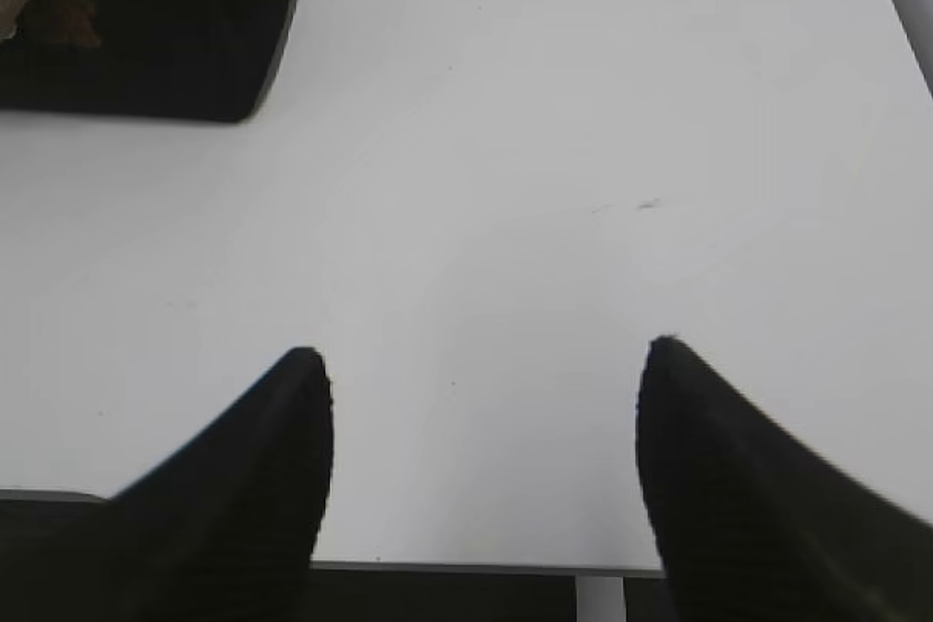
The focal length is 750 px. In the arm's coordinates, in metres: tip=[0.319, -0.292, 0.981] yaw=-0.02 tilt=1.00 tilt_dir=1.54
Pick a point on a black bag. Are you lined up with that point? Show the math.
Black bag: at (156, 13)
Going straight down, the gripper lands at: (475, 605)
Gap right in the image: about -0.160 m
Gap up in the image: about 0.267 m
Image right, in the arm's axes = (cos(yaw), sin(yaw)) = (cos(-0.02), sin(-0.02)) = (1.000, -0.020)
Image up, in the arm's axes = (-sin(yaw), cos(yaw)) = (0.020, 1.000)
Move = gap right * image right + gap up * image up = -0.160 * (1.000, -0.020) + 0.267 * (0.020, 1.000) = (-0.155, 0.270) m
Target = tip + move = (0.319, -0.292) + (-0.155, 0.270) = (0.164, -0.022) m
Distance to move = sqrt((-0.155)^2 + 0.270^2) = 0.311 m
Lined up (within 0.02 m)? 0.311 >= 0.02, so no
